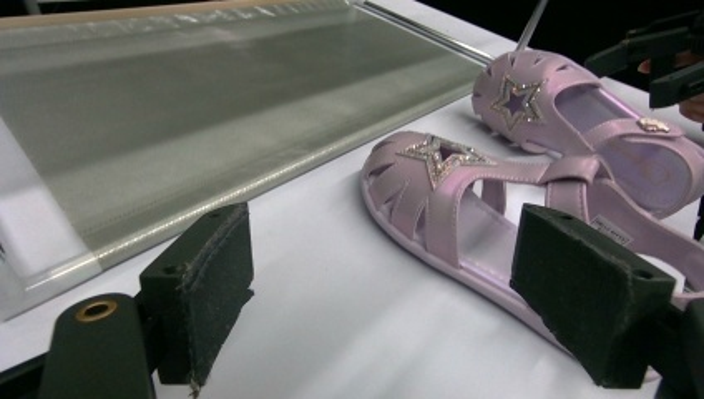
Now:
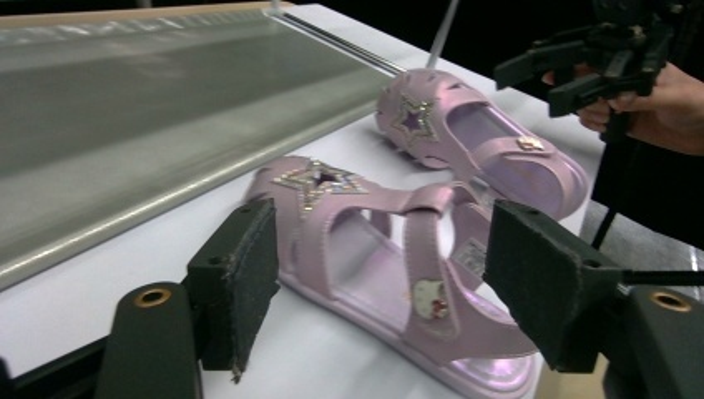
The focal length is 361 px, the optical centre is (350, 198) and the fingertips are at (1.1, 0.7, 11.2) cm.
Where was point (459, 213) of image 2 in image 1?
[591, 189]
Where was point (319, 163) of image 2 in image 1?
[438, 138]
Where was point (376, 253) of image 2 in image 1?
[492, 228]
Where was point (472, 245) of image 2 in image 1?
[599, 223]
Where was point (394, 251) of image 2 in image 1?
[509, 227]
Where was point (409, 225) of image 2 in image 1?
[550, 195]
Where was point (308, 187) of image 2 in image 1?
[435, 158]
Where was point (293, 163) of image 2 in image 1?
[413, 137]
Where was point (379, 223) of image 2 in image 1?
[491, 200]
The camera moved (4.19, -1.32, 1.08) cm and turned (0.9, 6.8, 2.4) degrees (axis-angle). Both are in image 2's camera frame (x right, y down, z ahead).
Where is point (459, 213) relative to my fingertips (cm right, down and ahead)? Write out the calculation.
In image 1: (591, 189)
Lens distortion: small
Corrected for the turn = (591, 189) rotated by (-0.9, -6.8, -2.4) degrees = (533, 187)
Parallax in x = 533 - 459 = 74 px
Pixels from centre = 533 - 350 = 183 px
Depth = (focal length * move right - pixels from centre * move ahead) / parallax = (361 * 4.19 - 183 * 1.08) / 74 = (1512.59 - 197.64) / 74 = 1314.95 / 74 = 17.8 cm
Right of the camera = (x - centre x) * depth / focal length = (459 - 350) * 17.8 / 361 = 5.4 cm
Down from the camera = (y - centre y) * depth / focal length = (213 - 198) * 17.8 / 361 = 0.7 cm
Offset = (right, down, depth) - fingertips = (5.4, 0.7, 17.8) - (1.1, 0.7, 11.2) = (4.3, 0.0, 6.6) cm
Is that point where the fingertips would close? no
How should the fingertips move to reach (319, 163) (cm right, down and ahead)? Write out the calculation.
In image 1: (438, 138)
Lens distortion: small
Corrected for the turn = (438, 138) rotated by (-0.9, -6.8, -2.4) degrees = (391, 142)
Parallax in x = 391 - 319 = 72 px
Pixels from centre = 391 - 350 = 41 px
Depth = (focal length * move right - pixels from centre * move ahead) / parallax = (361 * 4.19 - 41 * 1.08) / 72 = (1512.59 - 44.28) / 72 = 1468.31 / 72 = 20.4 cm
Right of the camera = (x - centre x) * depth / focal length = (319 - 350) * 20.4 / 361 = -1.8 cm
Down from the camera = (y - centre y) * depth / focal length = (163 - 198) * 20.4 / 361 = -2.0 cm
Offset = (right, down, depth) - fingertips = (-1.8, -2.0, 20.4) - (1.1, 0.7, 11.2) = (-2.9, -2.7, 9.2) cm
Is that point where the fingertips would close? no
